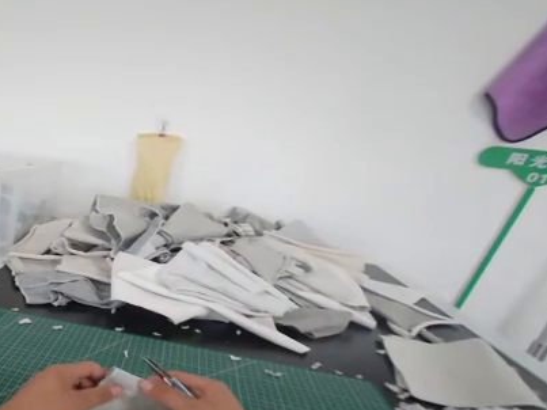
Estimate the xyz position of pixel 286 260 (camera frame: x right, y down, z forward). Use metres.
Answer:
(0.021, 0.153, 0.948)

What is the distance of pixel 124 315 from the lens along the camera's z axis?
69.0 cm

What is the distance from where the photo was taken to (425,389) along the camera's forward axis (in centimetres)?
70.6

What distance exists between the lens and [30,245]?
866mm

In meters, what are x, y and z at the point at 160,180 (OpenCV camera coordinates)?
(-0.343, -0.108, 1.323)

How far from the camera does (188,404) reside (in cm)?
39.1

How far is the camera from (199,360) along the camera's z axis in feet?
1.948

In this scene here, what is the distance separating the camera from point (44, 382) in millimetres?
339

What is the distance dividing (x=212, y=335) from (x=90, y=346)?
8.82 inches

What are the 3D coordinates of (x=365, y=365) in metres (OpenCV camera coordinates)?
(0.135, 0.338, 0.753)

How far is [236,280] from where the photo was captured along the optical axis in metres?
0.808

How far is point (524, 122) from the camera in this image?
1.470 m

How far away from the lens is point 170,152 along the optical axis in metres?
1.316
